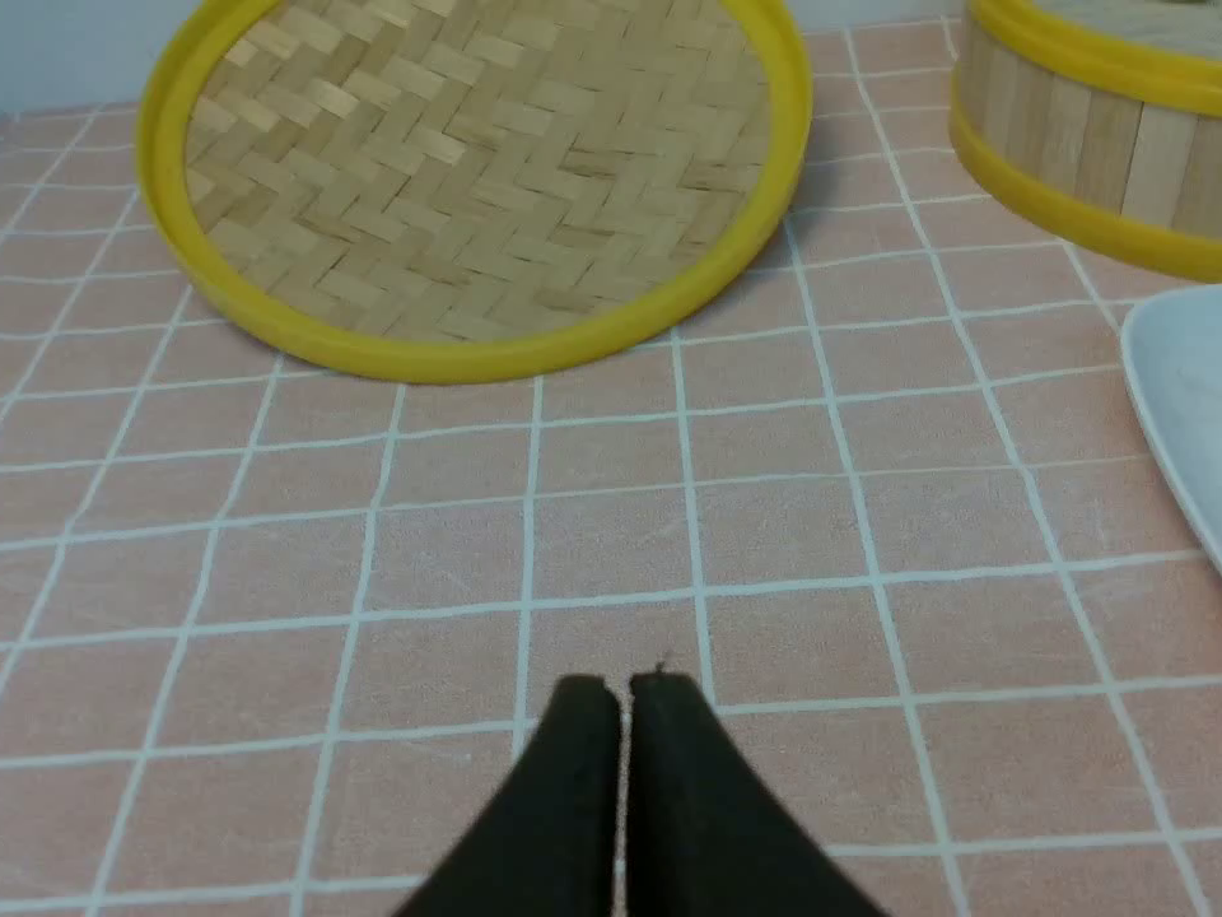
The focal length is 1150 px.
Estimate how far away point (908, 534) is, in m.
0.321
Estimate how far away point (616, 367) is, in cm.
39.2
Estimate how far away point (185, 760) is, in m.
0.288
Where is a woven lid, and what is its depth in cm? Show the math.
Pixel: (477, 161)
Edge pixels: (186, 170), (760, 170)
Size in pixels = 760 - 186 = 574 px
Actual size ~ 22.3 cm
Distance from the camera = focal length * actual size / size in pixels = 1150 * 22.3 / 574 = 44.7 cm
